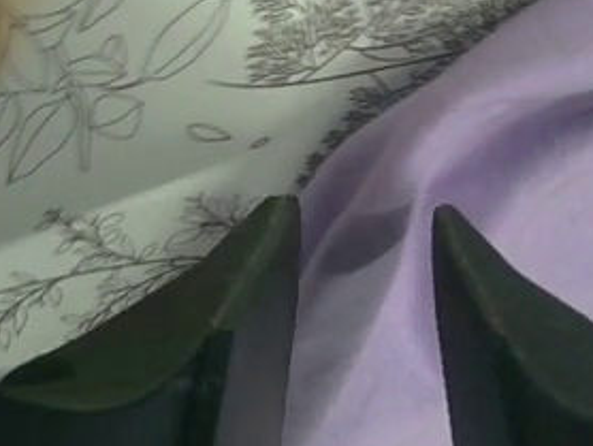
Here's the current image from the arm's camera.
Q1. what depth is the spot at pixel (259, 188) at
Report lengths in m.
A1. 0.171 m.

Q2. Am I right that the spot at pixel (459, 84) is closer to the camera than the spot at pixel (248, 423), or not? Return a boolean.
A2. False

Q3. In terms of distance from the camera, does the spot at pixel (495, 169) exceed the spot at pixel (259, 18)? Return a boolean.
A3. True

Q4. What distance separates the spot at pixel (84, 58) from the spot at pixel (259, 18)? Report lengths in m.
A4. 0.031 m.

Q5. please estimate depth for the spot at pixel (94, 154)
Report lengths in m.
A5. 0.152 m.

